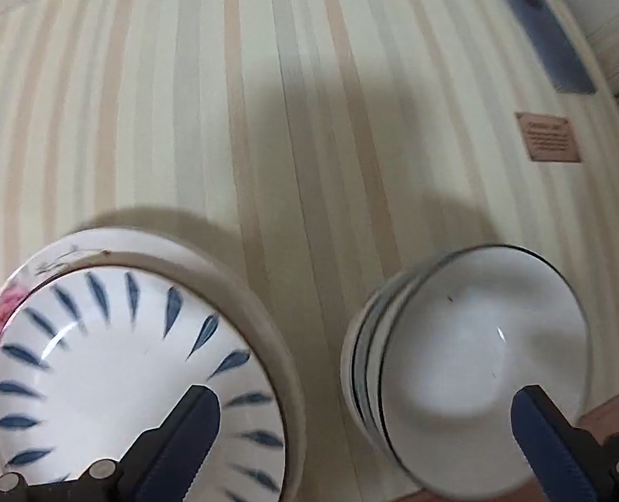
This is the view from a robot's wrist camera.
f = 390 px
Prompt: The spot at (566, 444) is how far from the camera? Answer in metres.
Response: 0.062 m

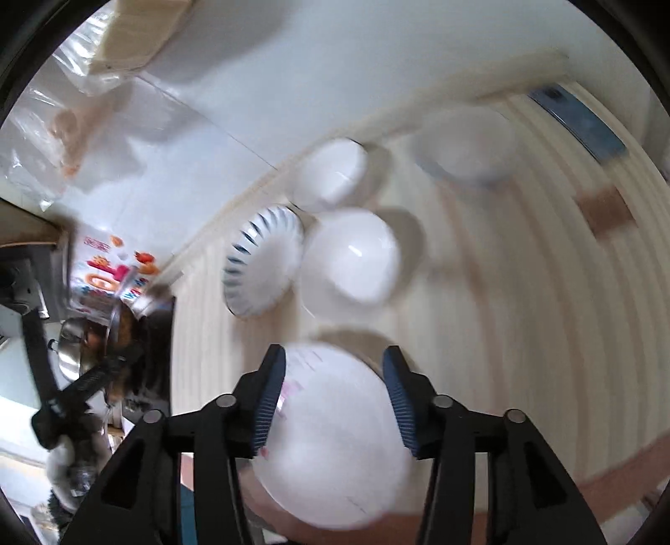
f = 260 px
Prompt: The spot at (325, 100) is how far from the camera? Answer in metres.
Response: 0.274 m

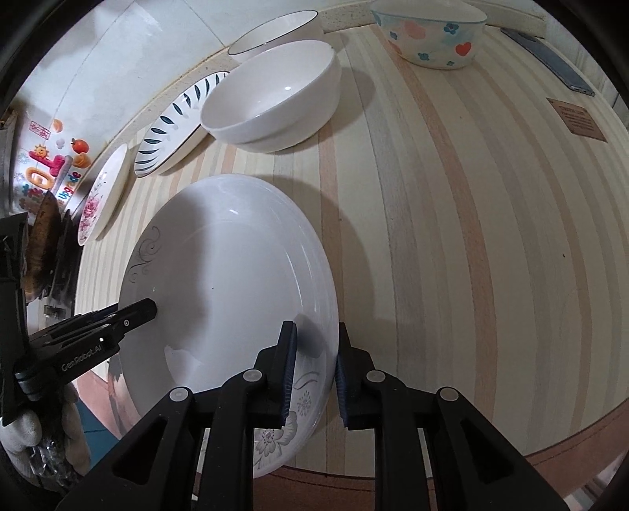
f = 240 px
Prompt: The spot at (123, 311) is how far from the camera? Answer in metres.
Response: 0.131 m

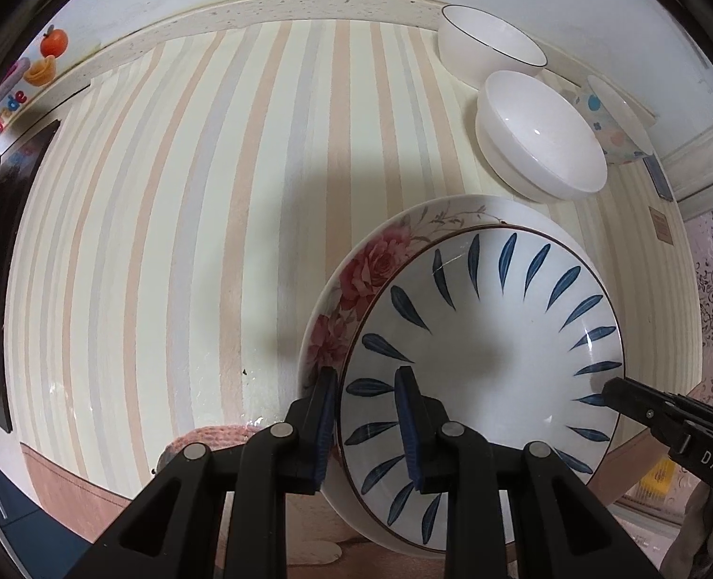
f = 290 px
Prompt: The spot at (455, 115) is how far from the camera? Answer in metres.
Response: 0.203 m

